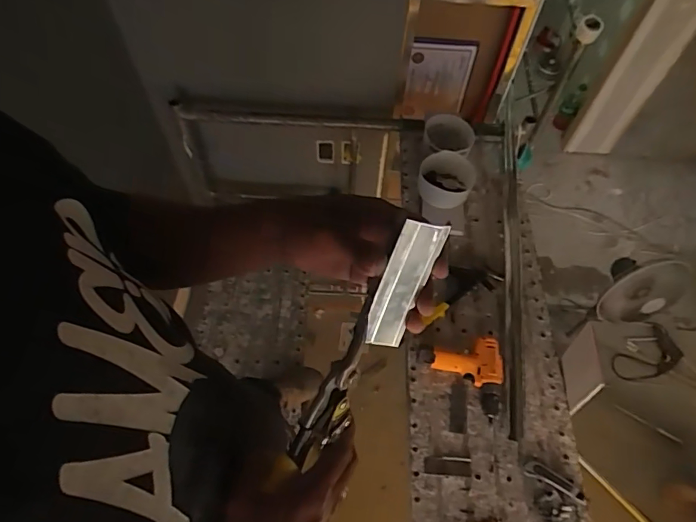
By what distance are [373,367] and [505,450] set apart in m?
1.890

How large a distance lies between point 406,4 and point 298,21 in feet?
1.222

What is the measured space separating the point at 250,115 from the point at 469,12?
78.9cm

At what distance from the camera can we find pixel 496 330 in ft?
3.872

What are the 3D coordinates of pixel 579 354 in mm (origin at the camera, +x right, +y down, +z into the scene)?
(574, 231, 1116)

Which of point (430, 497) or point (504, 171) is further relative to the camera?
point (504, 171)

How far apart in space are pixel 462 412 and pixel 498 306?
1.003 feet

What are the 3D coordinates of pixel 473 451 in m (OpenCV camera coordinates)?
(0.284, 0.432, 1.019)

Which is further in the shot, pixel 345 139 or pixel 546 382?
pixel 345 139

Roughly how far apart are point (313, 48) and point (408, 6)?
0.389 metres

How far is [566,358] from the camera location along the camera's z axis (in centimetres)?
112.4

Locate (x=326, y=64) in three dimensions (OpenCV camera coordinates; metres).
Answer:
(-0.081, -0.732, 1.720)

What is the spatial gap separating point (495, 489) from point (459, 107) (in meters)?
1.274

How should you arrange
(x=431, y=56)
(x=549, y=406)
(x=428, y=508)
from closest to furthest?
(x=428, y=508)
(x=549, y=406)
(x=431, y=56)

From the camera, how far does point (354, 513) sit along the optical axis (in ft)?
8.049

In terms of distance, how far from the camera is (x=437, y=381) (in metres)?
1.096

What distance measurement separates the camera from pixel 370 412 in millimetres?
2817

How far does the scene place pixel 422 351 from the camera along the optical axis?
1096 millimetres

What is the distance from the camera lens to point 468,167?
132.7cm

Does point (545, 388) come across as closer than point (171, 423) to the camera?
No

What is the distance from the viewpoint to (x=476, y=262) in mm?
1306

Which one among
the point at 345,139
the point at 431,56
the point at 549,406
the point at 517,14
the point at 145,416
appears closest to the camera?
the point at 145,416

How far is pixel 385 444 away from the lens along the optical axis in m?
2.679
